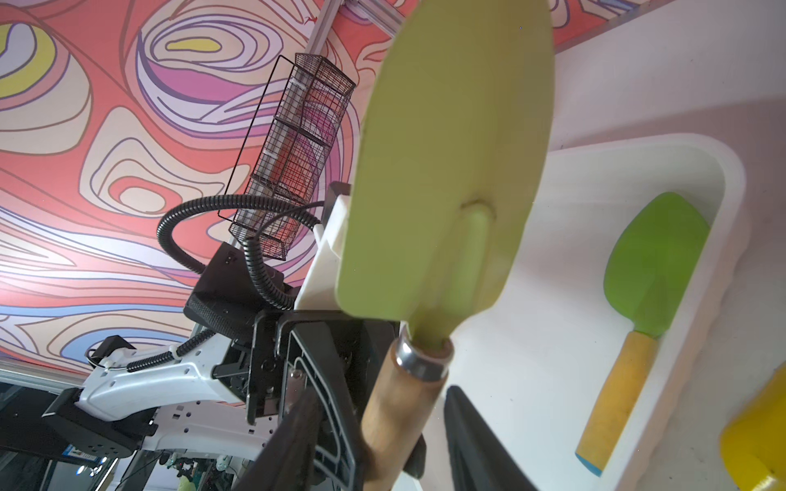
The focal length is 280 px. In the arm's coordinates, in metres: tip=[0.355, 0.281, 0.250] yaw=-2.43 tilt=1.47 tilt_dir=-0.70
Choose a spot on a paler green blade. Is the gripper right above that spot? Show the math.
Paler green blade: pixel (457, 125)
Spot straight below the gripper: below the image
Error right in the image ≈ 0.076 m
Error up in the image ≈ 0.018 m
Image right, in the arm's axes = (cos(yaw), sin(yaw)) = (cos(-2.43), sin(-2.43)) = (-0.757, -0.653)
Image up, in the arm's axes = (-sin(yaw), cos(yaw)) = (0.653, -0.757)
Move = error right * image right + error up * image up = 0.076 * (-0.757, -0.653) + 0.018 * (0.653, -0.757) = (-0.046, -0.063) m
Goal = tip + move = (0.355, 0.281) + (-0.046, -0.063) = (0.309, 0.218) m
Length of the move = sqrt((-0.046)^2 + (-0.063)^2) = 0.078 m
Lined up (within 0.02 m)? 0.078 >= 0.02, so no
